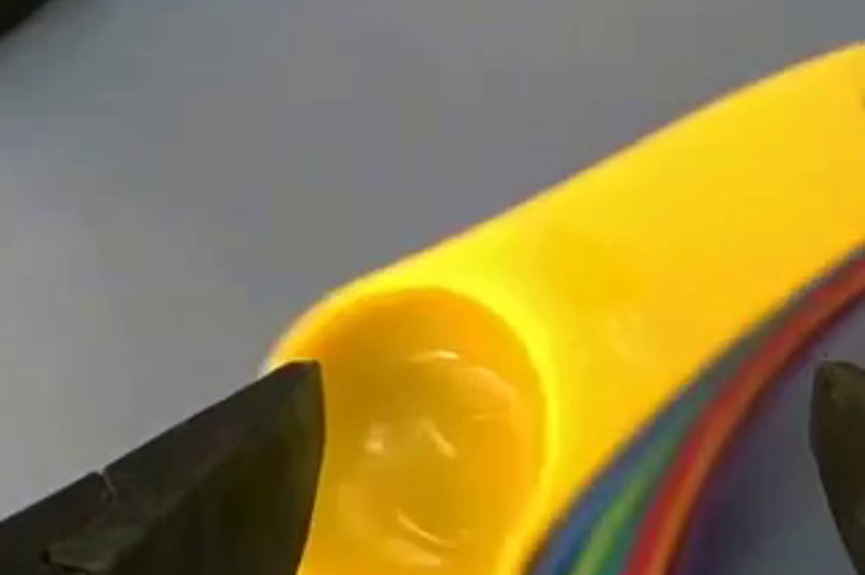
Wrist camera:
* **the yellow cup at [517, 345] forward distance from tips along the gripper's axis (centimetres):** 2
